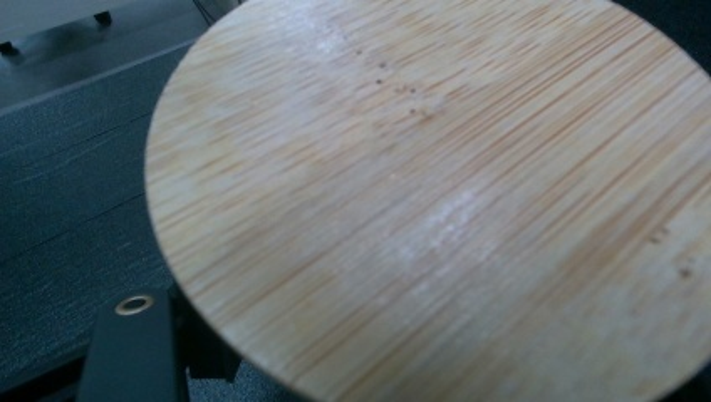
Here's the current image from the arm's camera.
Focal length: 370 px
Q: Would the point at (x=126, y=34) be farther from the viewpoint than the point at (x=116, y=153)?
1: No 2: Yes
A: 2
Q: Would the point at (x=0, y=285) be farther from the viewpoint than the point at (x=108, y=149)?
1: No 2: Yes
A: 1
Q: Would the point at (x=14, y=235) be farther from the viewpoint than the point at (x=99, y=114)?
1: No 2: Yes
A: 1
Q: Depth estimate for the point at (x=5, y=223), please.
1: 274mm 2: 130mm 3: 576mm
A: 1
Q: If I drew a straight line from the point at (x=0, y=285) to the point at (x=14, y=235), how long would it be?
1: 13mm 2: 66mm 3: 23mm 4: 39mm
A: 4
